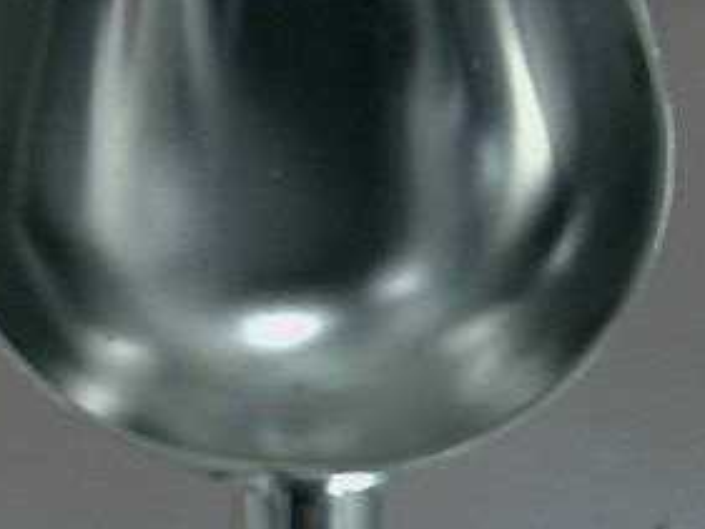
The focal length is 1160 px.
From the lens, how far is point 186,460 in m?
0.126

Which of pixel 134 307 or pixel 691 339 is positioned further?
pixel 691 339

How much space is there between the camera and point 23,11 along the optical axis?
13.2cm

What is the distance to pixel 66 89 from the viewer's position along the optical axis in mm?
128

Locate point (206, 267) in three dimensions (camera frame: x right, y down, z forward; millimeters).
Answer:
(-15, 0, 122)

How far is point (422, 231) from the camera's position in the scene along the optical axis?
12.8cm

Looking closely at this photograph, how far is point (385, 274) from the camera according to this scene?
0.413ft

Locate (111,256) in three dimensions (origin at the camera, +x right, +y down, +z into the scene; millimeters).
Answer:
(-26, -1, 125)

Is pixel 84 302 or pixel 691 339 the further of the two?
pixel 691 339

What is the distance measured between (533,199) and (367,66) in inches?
0.96

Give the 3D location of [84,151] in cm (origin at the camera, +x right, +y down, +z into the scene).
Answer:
(-3.0, -1.3, 12.6)

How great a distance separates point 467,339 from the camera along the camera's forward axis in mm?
130

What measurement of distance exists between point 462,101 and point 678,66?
0.825 ft

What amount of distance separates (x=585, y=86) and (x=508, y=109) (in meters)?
0.013

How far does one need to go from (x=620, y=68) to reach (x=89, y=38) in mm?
66

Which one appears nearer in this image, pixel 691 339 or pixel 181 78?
pixel 181 78

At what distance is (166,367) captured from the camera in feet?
0.409

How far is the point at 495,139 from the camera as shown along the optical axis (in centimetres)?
13.3

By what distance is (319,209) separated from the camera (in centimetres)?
12.4
